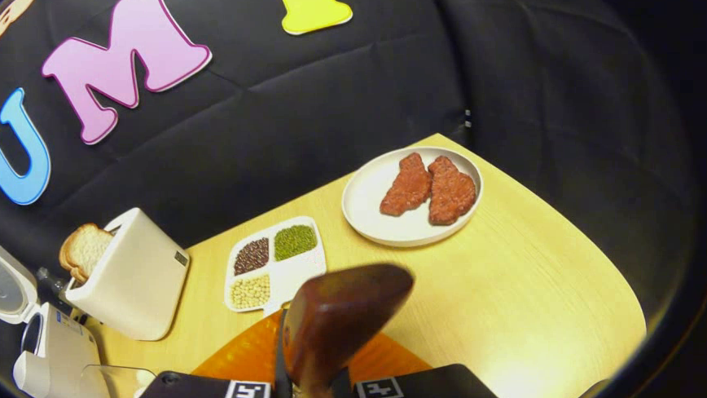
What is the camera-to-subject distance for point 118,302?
0.217 meters

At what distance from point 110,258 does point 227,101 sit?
0.384 m

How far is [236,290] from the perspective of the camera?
0.316 meters

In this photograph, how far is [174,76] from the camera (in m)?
0.360

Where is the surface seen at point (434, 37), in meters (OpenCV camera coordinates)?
(0.233, -0.454, 0.524)

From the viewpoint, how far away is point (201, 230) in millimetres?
553

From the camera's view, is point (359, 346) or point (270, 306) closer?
point (359, 346)

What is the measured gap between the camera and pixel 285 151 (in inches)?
21.23

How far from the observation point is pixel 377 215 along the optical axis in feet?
1.179

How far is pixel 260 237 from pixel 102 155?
42.4 centimetres

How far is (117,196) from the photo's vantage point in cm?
41.8

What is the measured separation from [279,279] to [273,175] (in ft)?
1.023

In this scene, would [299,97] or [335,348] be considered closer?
[335,348]

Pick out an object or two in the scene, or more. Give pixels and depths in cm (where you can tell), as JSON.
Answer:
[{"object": "table", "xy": [513, 304]}, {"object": "wooden spoon", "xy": [335, 321], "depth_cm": 6.2}]

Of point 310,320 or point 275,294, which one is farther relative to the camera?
point 275,294

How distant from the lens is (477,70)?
557mm

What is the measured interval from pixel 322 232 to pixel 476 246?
214 millimetres

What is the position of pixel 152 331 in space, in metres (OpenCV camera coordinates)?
(-0.287, 0.234, 0.257)
